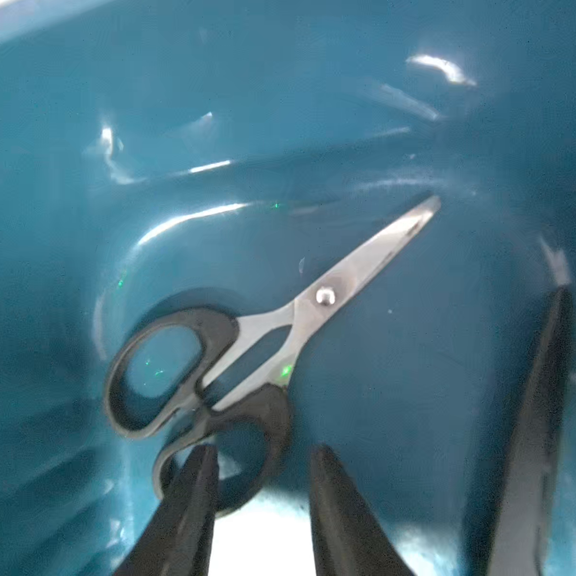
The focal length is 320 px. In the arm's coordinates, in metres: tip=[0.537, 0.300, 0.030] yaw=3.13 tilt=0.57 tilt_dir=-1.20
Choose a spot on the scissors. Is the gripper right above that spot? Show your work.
Scissors: at (256, 402)
Spot straight below the gripper: (269, 452)
Gap right in the image ≈ -0.004 m
Gap up in the image ≈ 0.015 m
Image right, in the arm's axes = (cos(yaw), sin(yaw)) = (cos(3.13), sin(3.13)) = (-1.000, 0.012)
Image up, in the arm's axes = (-sin(yaw), cos(yaw)) = (-0.012, -1.000)
Move = gap right · image right + gap up · image up = -0.004 · (-1.000, 0.012) + 0.015 · (-0.012, -1.000) = (0.004, -0.015) m
Goal = tip + move = (0.537, 0.300) + (0.004, -0.015) = (0.541, 0.285) m
Length of the move = √(0.004² + (-0.015)²) = 0.016 m
Lined up (within 0.02 m)? 0.016 < 0.02, so yes
